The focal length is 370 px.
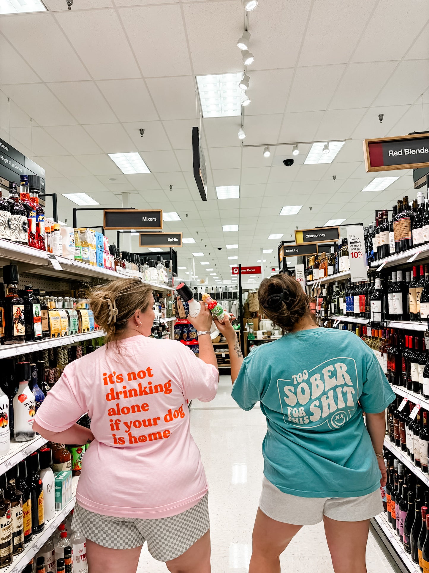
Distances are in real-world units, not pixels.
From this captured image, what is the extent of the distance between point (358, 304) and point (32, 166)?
363 centimetres

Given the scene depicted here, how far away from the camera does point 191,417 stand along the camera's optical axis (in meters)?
5.89

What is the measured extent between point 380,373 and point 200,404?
5.49m

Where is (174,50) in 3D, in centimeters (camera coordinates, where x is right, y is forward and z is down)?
(-47, 434, -275)

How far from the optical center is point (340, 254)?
4.41 meters

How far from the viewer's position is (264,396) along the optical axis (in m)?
1.60

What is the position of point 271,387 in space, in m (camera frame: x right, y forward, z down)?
(0.24, 1.56, 0.42)

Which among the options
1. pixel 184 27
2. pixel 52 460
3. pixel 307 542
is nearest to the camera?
pixel 52 460

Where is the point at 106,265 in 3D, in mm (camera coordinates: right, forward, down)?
(-901, 3084, -175)

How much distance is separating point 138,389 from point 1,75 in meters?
5.02

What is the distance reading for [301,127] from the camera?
20.5 ft

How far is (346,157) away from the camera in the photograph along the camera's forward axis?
743cm

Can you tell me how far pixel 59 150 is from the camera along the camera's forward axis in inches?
264

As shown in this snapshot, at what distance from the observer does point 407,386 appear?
2443 millimetres

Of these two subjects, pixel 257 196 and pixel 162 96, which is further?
pixel 257 196

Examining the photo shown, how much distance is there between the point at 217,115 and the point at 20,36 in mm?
2796

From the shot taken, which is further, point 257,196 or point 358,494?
point 257,196

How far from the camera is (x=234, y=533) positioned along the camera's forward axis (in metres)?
2.80

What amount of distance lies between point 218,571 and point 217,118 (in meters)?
5.69

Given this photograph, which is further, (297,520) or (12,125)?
(12,125)

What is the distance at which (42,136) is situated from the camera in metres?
6.23

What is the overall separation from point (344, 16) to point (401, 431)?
406 centimetres

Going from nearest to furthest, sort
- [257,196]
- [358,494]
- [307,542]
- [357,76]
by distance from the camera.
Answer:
1. [358,494]
2. [307,542]
3. [357,76]
4. [257,196]
